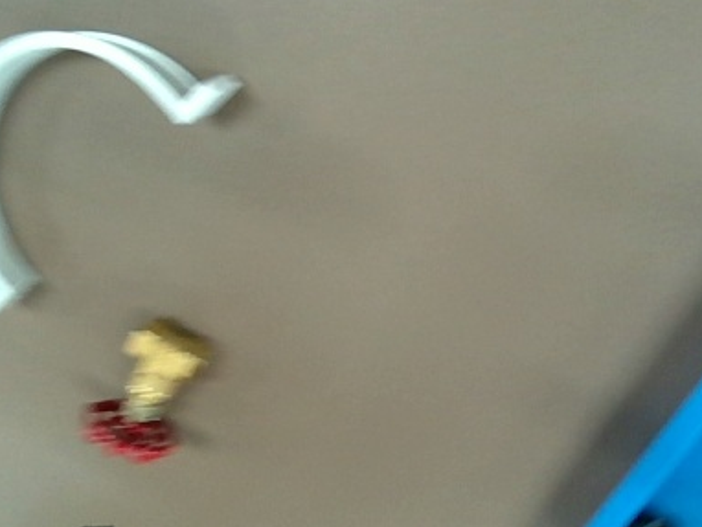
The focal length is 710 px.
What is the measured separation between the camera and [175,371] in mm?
381

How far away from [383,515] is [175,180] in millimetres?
221

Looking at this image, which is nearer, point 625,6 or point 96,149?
point 625,6

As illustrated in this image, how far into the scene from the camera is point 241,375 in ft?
1.318

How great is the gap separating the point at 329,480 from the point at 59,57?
27.1cm

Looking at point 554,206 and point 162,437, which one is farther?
point 162,437

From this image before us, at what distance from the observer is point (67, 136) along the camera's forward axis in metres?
0.385

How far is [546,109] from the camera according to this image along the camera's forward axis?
12.57 inches

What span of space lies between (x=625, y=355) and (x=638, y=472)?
5.6 cm

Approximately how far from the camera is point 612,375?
348 millimetres

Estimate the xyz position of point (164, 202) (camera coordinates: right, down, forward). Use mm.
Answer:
(-98, -32, 382)

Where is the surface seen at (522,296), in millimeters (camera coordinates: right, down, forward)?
(84, 16, 348)

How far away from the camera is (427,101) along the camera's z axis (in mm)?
332

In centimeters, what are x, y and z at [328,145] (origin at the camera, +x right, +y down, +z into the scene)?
(-1.1, -5.7, 35.0)

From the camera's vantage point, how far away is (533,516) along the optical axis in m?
0.383

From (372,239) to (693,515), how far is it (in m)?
0.219

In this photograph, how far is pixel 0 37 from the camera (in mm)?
377

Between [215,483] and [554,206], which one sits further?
[215,483]

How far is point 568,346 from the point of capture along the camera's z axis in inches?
13.74

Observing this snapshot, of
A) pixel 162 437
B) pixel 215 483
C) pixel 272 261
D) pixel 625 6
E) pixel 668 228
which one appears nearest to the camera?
pixel 625 6

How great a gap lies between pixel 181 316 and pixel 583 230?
220 mm

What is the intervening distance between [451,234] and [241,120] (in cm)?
11.7

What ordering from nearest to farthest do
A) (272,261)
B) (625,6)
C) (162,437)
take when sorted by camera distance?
(625,6) → (272,261) → (162,437)
